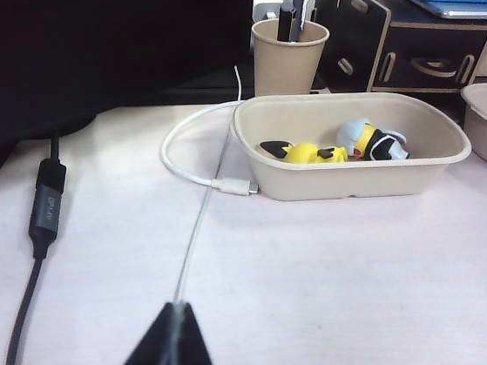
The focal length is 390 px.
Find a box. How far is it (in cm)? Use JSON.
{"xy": [302, 118], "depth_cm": 38.5}
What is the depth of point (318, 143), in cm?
39.5
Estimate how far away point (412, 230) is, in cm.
30.1
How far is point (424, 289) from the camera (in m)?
0.258
